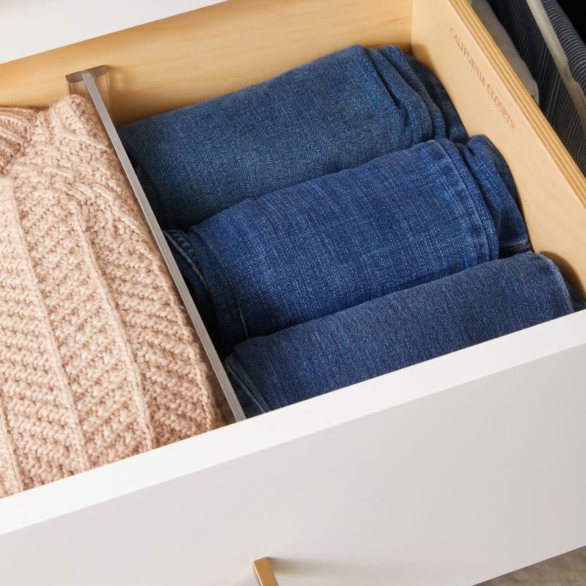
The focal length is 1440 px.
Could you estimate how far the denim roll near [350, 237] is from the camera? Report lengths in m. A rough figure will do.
1.05 meters.
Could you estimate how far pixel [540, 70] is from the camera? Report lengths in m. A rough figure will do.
1.18 meters.
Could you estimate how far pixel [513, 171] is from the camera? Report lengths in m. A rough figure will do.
1.07 meters.
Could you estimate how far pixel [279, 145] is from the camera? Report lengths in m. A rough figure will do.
1.12 meters.
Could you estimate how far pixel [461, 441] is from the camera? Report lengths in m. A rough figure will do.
0.87 meters.
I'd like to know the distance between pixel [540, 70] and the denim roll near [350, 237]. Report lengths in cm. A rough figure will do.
25 centimeters.
